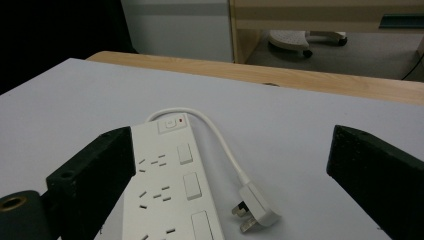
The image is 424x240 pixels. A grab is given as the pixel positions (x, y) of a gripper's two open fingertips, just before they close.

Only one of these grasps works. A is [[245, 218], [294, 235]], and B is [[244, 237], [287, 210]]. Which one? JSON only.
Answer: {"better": "B", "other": "finger_hits_object"}

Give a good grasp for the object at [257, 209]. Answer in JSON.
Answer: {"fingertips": [[244, 239], [272, 190]]}

